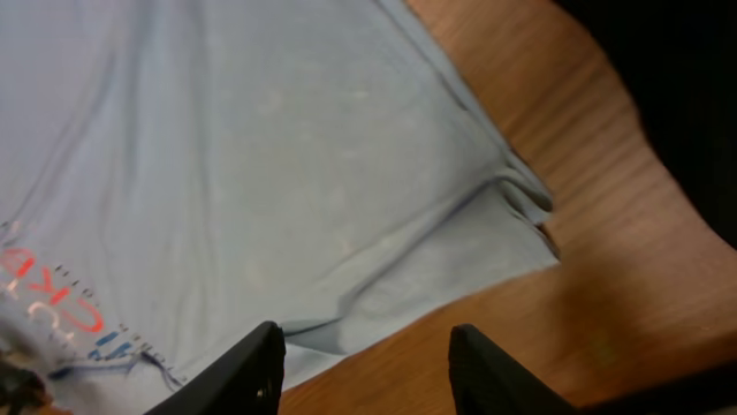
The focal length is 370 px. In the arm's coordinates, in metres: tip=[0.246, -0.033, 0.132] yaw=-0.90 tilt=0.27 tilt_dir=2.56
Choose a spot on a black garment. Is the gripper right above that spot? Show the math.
Black garment: at (666, 39)
Where the gripper would land: (430, 150)
Gap right in the picture: about 0.095 m
Gap up in the picture: about 0.062 m
Picture right, in the arm's axes = (cos(yaw), sin(yaw)) = (cos(-0.90), sin(-0.90)) = (0.622, -0.783)
Picture up, in the arm's axes = (-sin(yaw), cos(yaw)) = (0.783, 0.622)
Move = gap right * picture right + gap up * picture up = 0.095 * (0.622, -0.783) + 0.062 * (0.783, 0.622) = (0.108, -0.036) m
Goal = tip + move = (0.246, -0.033) + (0.108, -0.036) = (0.354, -0.069) m
Distance to move = sqrt(0.108^2 + (-0.036)^2) = 0.114 m
Lined up (within 0.02 m)? 0.114 >= 0.02, so no
